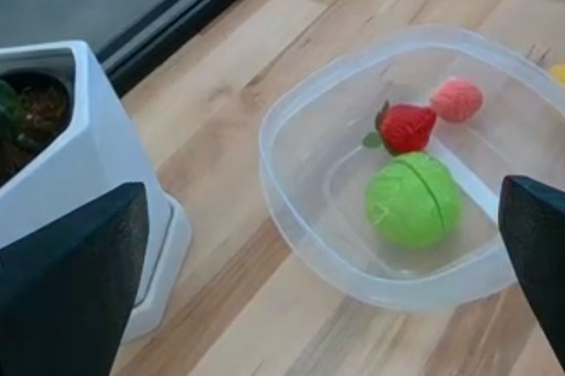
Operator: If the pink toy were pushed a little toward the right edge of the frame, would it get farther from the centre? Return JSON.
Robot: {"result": "yes"}
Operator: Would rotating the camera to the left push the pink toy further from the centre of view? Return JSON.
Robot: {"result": "yes"}
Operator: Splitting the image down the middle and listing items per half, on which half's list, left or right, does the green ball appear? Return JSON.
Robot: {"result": "right"}
